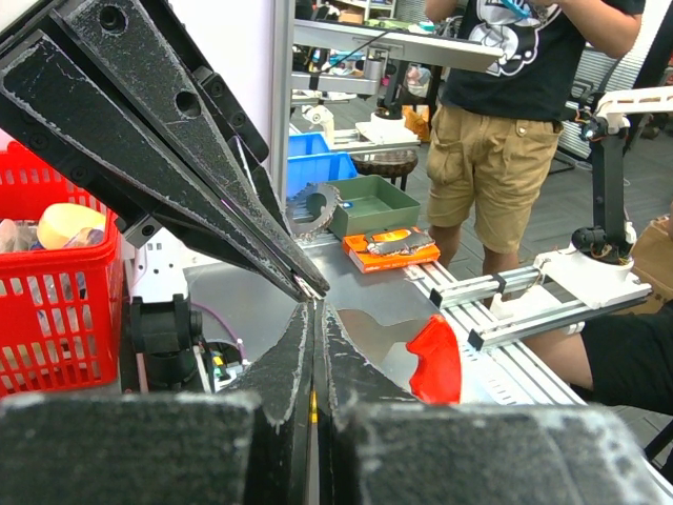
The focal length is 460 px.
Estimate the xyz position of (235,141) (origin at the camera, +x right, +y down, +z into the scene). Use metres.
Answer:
(-0.044, -0.048, 0.194)

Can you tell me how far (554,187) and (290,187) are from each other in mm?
3023

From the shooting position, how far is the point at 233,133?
0.20 m

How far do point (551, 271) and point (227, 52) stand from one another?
2.349 feet

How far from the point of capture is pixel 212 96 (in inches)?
7.26

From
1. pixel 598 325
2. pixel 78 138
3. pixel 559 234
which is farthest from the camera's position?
pixel 559 234

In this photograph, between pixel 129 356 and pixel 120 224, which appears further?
pixel 129 356

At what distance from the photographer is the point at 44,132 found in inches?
5.83

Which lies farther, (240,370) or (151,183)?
(240,370)

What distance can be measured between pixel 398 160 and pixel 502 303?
0.76 m

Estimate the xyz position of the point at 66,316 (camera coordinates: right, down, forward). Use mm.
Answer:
(-311, 74, 510)

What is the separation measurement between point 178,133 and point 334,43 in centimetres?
80.1

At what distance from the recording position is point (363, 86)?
3.011 ft

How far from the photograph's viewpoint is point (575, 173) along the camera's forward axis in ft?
12.40

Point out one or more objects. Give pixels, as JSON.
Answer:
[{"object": "red fob", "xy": [435, 363]}, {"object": "yellow-tagged key", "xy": [313, 396]}]

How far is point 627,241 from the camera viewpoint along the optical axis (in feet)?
2.76

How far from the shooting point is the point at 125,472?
30mm

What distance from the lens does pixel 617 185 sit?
35.99 inches
